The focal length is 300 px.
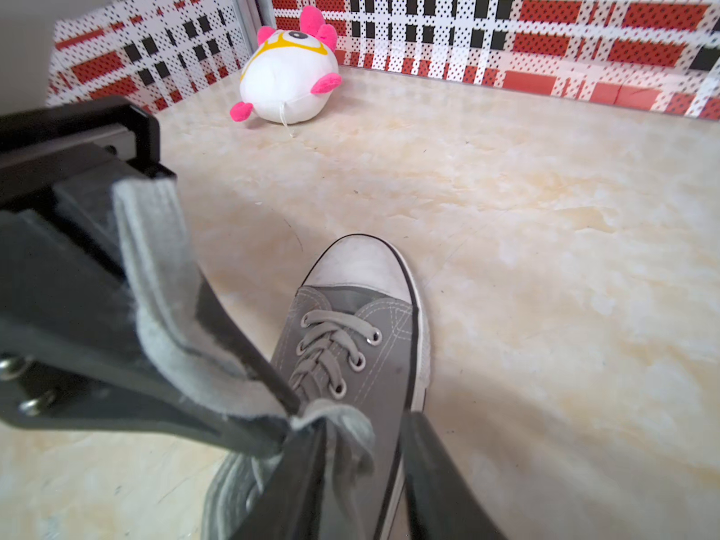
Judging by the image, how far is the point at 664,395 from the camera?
0.538ft

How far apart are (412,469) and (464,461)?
0.318 ft

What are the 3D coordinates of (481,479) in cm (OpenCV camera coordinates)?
(6.0, 9.7, 15.1)

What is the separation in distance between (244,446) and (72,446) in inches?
7.04

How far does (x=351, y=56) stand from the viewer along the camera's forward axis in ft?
1.848

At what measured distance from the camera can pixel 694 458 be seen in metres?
0.146

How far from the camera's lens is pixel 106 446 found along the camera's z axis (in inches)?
7.05

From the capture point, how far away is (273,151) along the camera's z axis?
36.5 cm

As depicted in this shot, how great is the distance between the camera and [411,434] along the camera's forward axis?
8.8 centimetres

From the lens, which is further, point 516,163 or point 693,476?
point 516,163

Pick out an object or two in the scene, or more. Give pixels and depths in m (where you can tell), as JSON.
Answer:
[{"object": "flat pale grey lace", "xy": [154, 262]}, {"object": "pink-and-white plush toy", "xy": [288, 75], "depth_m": 0.346}]

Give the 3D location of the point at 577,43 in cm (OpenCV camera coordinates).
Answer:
(27.6, -26.8, 37.9)

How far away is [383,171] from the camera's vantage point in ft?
1.040

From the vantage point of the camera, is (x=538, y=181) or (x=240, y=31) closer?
(x=538, y=181)

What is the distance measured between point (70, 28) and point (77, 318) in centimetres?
59.5

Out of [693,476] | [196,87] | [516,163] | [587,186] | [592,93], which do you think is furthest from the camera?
[196,87]

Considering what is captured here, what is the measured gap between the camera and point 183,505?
0.158 m

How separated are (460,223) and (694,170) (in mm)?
218
